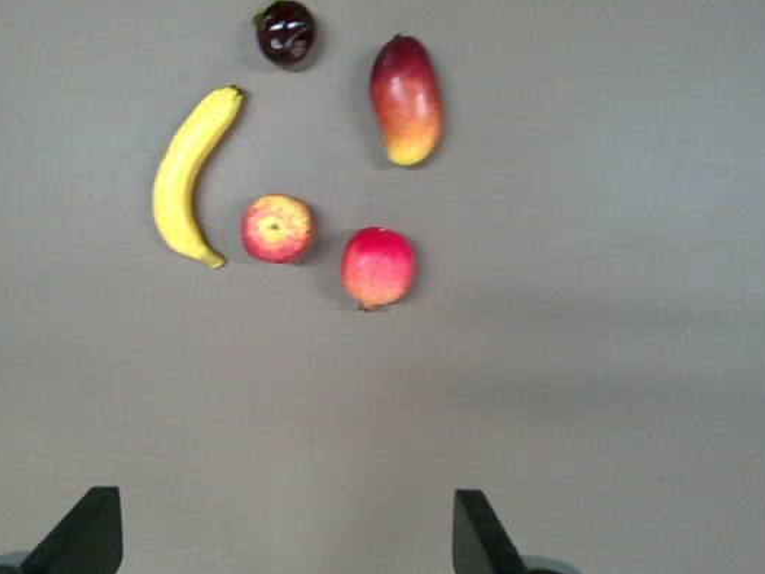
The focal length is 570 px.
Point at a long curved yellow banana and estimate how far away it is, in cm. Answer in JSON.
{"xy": [212, 117], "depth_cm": 57.9}
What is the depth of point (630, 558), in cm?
64.9
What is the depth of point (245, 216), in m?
0.568
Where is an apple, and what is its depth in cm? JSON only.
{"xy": [277, 226], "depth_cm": 56.1}
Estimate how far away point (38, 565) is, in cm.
11.5
